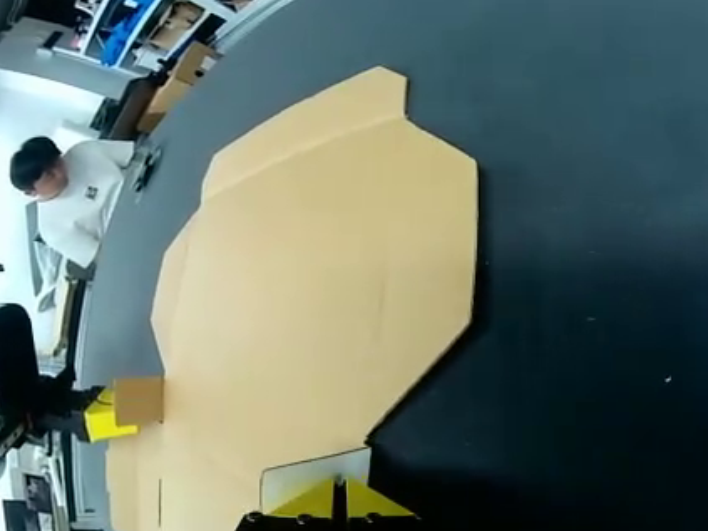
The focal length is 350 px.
depth to the box sheet near x=308, y=285 = 0.16 m
shallower of the spot at pixel x=310, y=406 and the spot at pixel x=441, y=309 = The spot at pixel x=441, y=309
the spot at pixel x=61, y=501 camera range = 0.78 m
depth at the spot at pixel x=148, y=295 = 0.31 m
the spot at pixel x=439, y=285 range from camera = 0.12 m
the spot at pixel x=494, y=101 depth (from camera) = 0.13 m
distance from the box sheet near x=308, y=285 to the spot at pixel x=61, y=501 = 1.54 m
